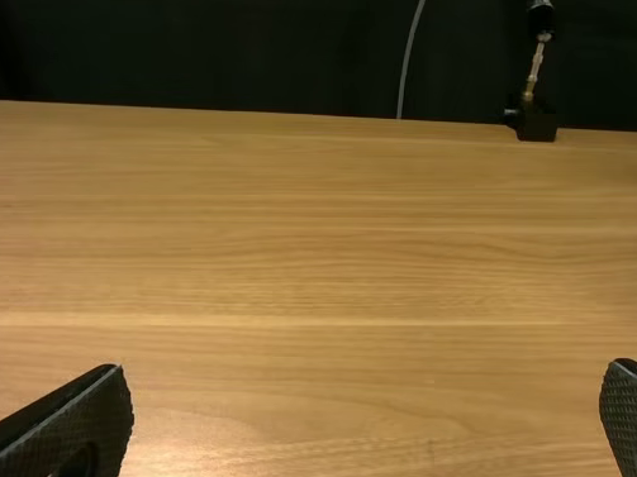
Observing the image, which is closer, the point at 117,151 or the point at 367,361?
the point at 367,361

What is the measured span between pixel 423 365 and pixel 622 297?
6.65 inches

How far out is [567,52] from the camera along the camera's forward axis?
0.66m

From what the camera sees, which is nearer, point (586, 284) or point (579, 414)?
point (579, 414)

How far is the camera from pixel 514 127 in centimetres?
58.5

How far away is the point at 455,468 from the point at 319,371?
0.286 feet

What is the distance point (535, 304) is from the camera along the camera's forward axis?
0.33 m

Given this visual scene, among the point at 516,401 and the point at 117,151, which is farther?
the point at 117,151

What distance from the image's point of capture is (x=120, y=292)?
1.089ft

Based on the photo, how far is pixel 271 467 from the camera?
23.7cm

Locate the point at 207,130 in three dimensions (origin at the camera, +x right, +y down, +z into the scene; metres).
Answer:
(-0.121, -0.118, 0.546)

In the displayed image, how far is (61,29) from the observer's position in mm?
644

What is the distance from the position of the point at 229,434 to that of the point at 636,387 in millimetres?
215

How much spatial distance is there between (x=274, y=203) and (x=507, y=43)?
42.6cm

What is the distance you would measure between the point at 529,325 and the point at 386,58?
1.503 feet

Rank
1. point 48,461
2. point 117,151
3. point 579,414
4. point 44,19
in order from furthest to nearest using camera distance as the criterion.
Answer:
point 44,19 > point 117,151 > point 579,414 > point 48,461

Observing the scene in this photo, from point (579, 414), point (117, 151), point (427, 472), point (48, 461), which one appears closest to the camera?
point (48, 461)

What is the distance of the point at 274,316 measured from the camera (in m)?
0.32

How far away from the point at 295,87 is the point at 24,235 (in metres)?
0.41

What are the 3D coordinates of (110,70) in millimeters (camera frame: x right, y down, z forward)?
(-278, -227, 673)

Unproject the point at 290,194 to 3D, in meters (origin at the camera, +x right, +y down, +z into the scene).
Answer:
(-0.024, -0.040, 0.443)

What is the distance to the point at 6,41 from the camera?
654mm

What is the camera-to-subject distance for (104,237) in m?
0.38
